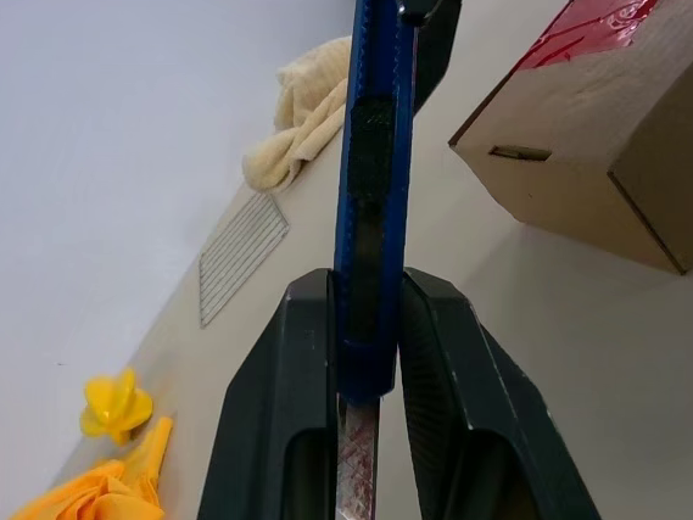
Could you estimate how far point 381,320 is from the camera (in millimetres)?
87

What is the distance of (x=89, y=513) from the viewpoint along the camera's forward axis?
1.106ft

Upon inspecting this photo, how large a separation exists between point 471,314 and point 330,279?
0.03 meters

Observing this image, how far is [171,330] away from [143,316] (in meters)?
0.08

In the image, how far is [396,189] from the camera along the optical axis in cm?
9.0

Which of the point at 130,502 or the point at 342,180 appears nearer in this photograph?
the point at 342,180

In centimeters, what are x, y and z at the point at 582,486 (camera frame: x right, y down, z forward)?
(2.8, 2.7, 5.8)

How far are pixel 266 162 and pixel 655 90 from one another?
49.9 centimetres

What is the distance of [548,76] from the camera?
20.1 cm

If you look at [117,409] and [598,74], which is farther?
[117,409]

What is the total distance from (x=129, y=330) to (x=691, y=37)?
0.68m

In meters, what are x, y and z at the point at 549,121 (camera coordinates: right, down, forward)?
(0.077, -0.052, 0.181)

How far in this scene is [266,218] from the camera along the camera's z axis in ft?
1.98

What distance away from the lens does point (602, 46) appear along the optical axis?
187 mm

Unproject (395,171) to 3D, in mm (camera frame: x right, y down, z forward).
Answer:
(9, -17, 91)

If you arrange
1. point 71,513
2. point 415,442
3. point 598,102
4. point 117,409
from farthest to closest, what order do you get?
point 117,409 > point 71,513 > point 598,102 > point 415,442

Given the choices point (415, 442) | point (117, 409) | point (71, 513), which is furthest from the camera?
point (117, 409)

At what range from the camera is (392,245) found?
8.9 centimetres

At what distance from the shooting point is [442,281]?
0.09m

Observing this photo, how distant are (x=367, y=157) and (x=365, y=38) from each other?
0.03 meters

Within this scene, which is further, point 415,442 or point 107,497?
point 107,497

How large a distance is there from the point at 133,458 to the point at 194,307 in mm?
224

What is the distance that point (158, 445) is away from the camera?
40.9 cm
